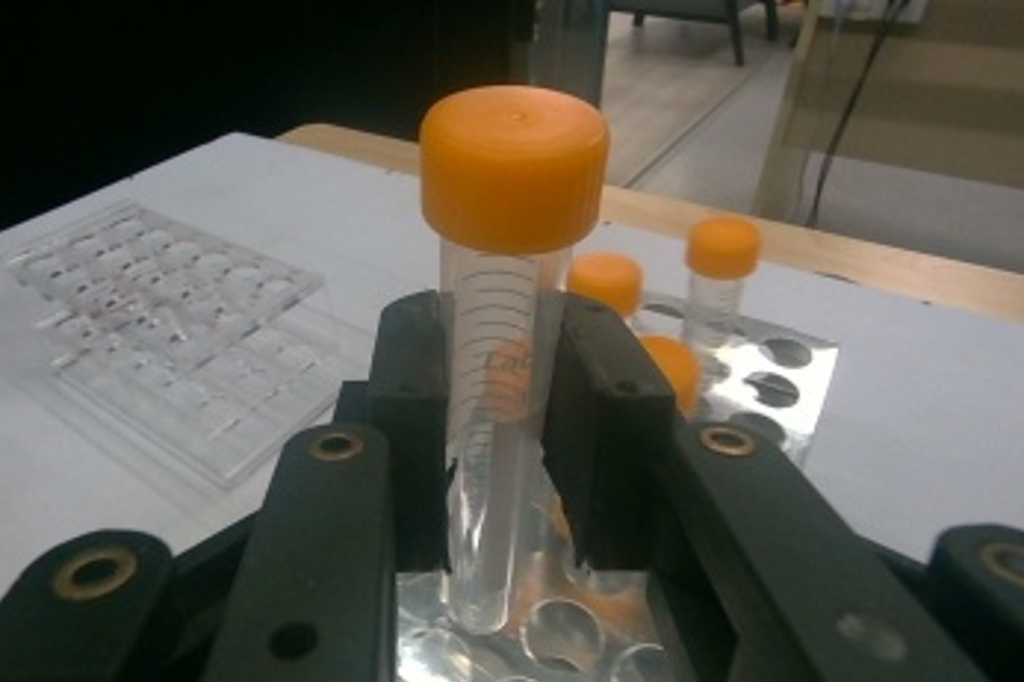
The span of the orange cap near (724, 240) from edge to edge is 2.0 cm.
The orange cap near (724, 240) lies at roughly 19.1 cm from the camera.
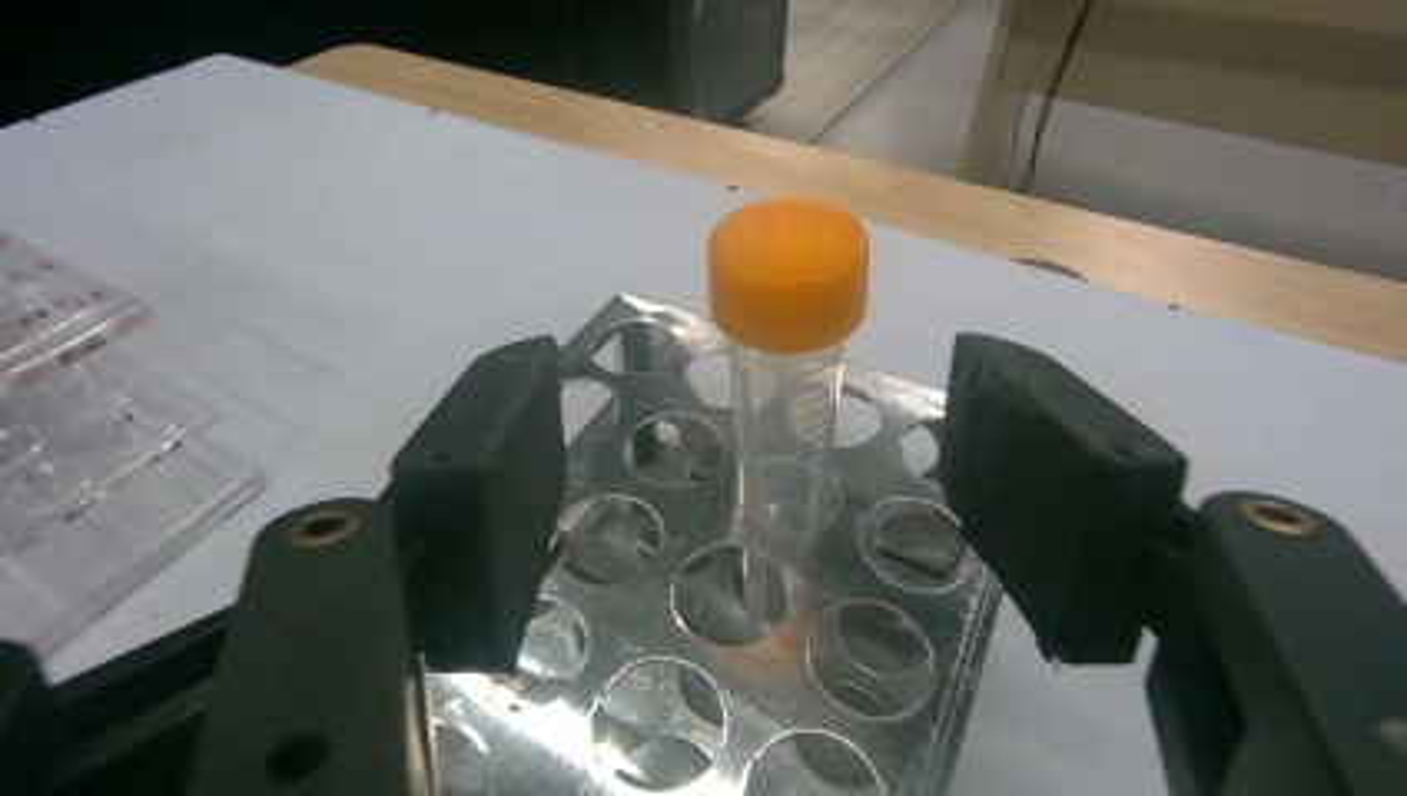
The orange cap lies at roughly 9.1 cm from the camera.
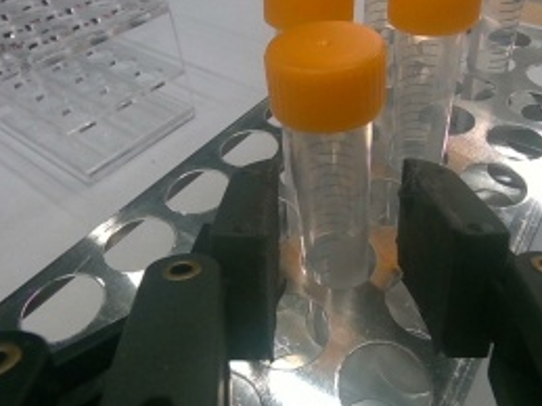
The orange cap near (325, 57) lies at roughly 7.5 cm from the camera.
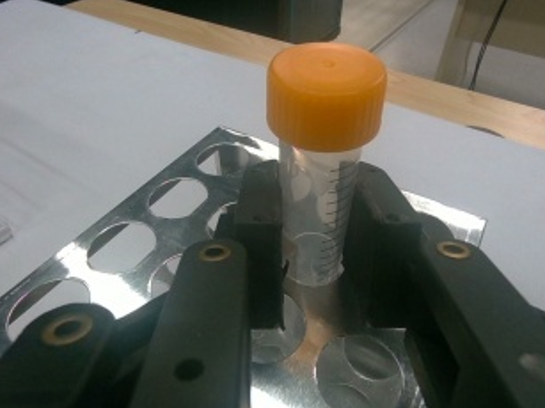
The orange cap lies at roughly 5.7 cm from the camera.
